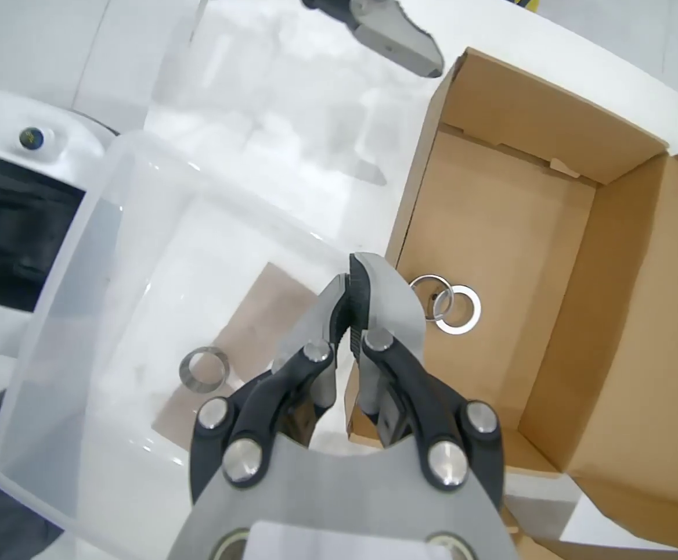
nearer to lens (the surface at (103, 298) / the surface at (78, 132)) ... surface at (103, 298)
depth diff the surface at (220, 51) - the surface at (379, 10) (cm) ... 12.4
further back: the surface at (606, 260) or the surface at (374, 258) ... surface at (606, 260)
the surface at (181, 90) camera range (cm) ... 24.7
Euclidean distance the surface at (374, 258) to the surface at (78, 132) (cm) ... 77.2
the surface at (606, 260) to the surface at (103, 298) dist (cm) ... 50.2
